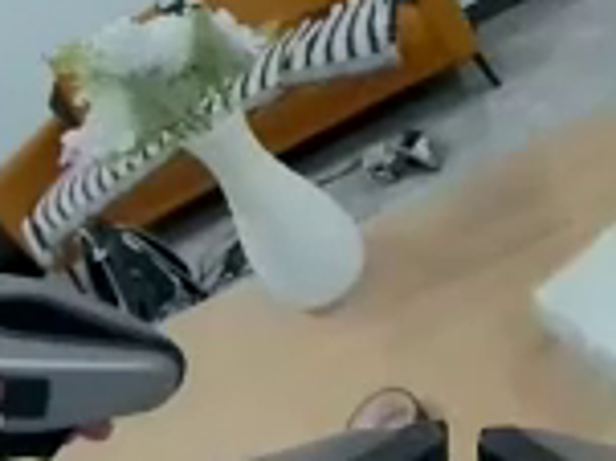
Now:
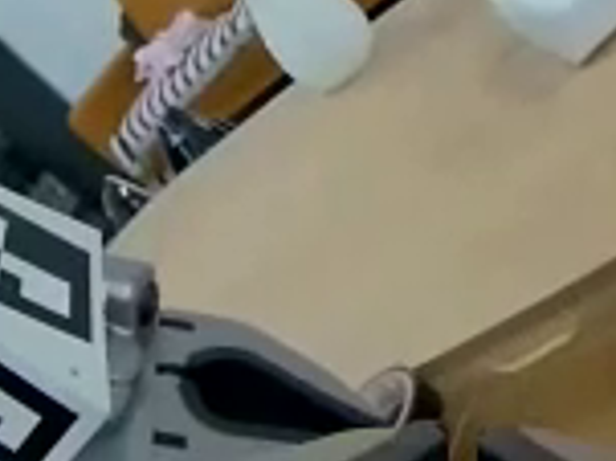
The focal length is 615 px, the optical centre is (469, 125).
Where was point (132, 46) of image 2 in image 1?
[60, 124]
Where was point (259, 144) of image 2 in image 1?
[217, 348]
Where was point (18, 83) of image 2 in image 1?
out of view
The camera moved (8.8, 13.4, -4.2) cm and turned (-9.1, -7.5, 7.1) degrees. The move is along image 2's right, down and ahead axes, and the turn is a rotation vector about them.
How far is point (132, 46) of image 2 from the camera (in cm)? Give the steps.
Match in image 1: (60, 124)
Lens distortion: too large to triangulate
Depth by eye ≈ 237.7 cm
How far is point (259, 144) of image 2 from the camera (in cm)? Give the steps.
Match in image 1: (217, 348)
Lens distortion: too large to triangulate
Depth by eye ≈ 69.0 cm
